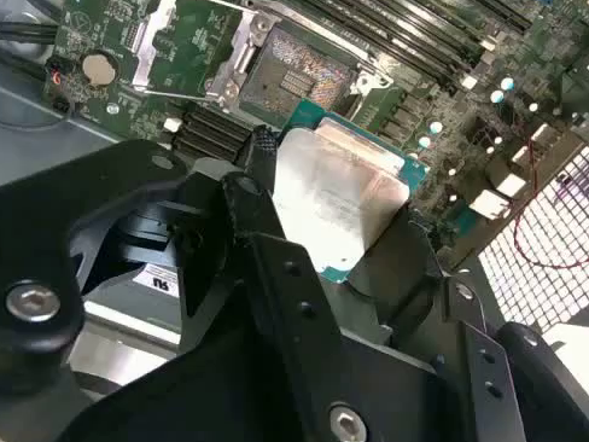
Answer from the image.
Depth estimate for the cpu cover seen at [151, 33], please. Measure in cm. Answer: approximately 24.3 cm
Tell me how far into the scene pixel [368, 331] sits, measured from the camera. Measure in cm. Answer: approximately 31.3 cm
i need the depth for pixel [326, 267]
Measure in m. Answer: approximately 0.150 m
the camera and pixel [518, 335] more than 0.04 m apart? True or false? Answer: true
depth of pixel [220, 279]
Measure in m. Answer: approximately 0.096 m
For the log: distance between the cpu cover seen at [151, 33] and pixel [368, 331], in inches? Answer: approximately 8.6 in
